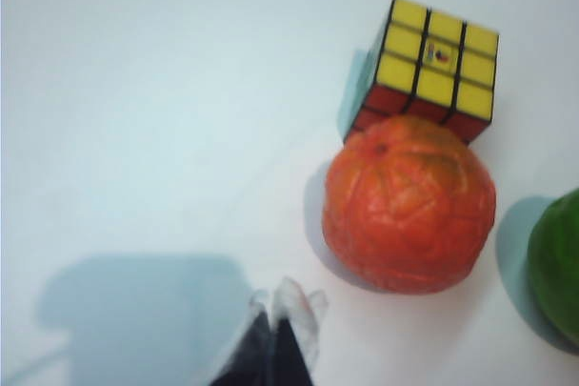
gap between jaw tips and the red-orange fruit at (409, 204)?
8.0 centimetres.

Tell me the sideways offset of the apple at (575, 263) relative to the end effector.
11.8 centimetres right.

How far ahead along the tool axis is the apple at (575, 263) from the TCP?
7.4 centimetres.

